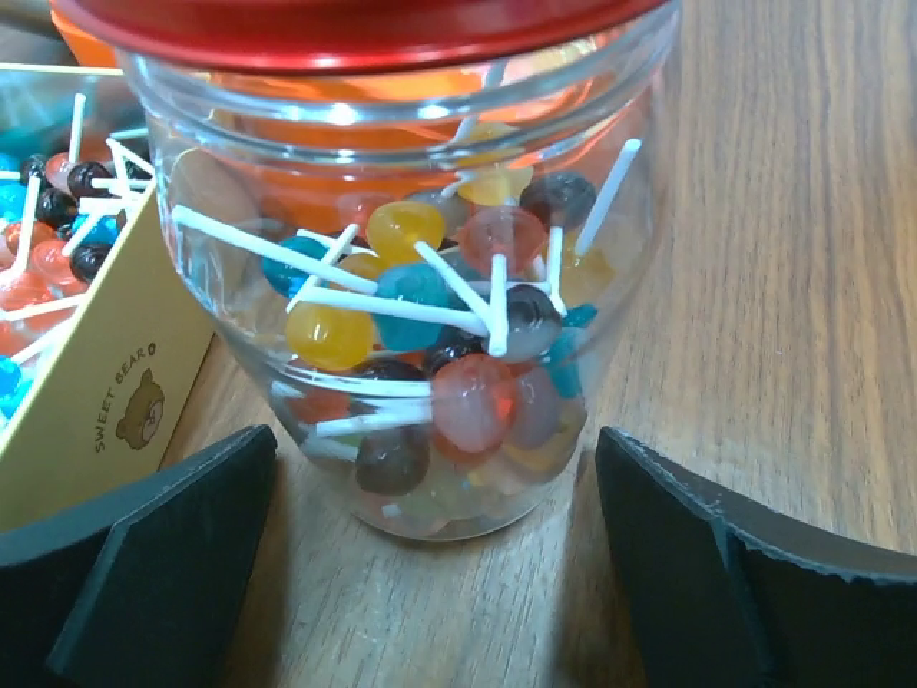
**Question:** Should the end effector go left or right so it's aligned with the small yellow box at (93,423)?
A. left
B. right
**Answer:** A

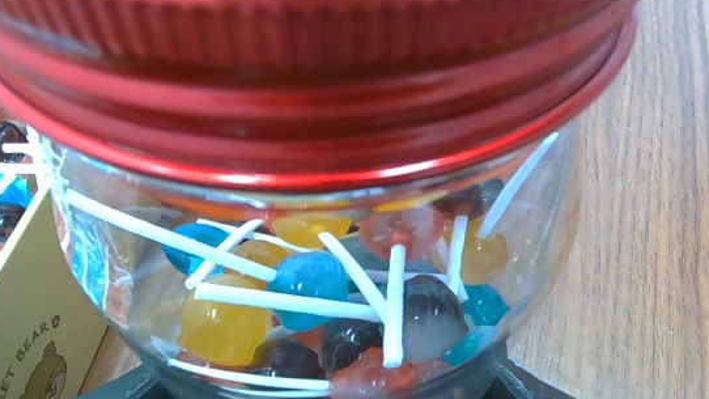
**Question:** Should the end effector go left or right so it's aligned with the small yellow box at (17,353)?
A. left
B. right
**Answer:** A

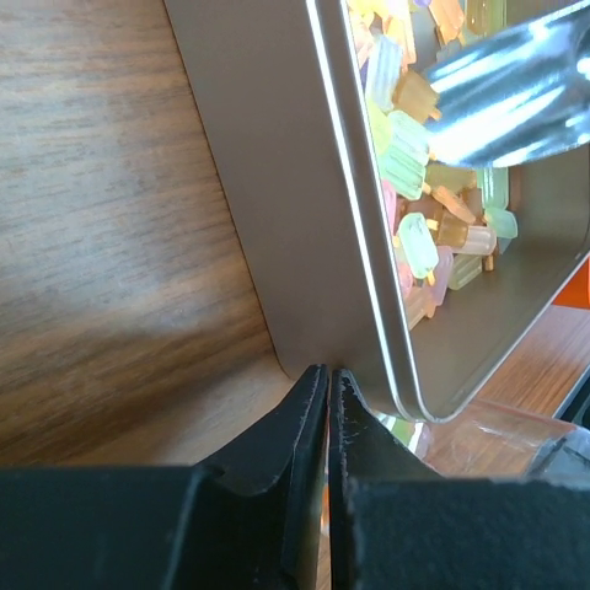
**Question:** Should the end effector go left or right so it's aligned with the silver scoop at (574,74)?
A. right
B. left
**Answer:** A

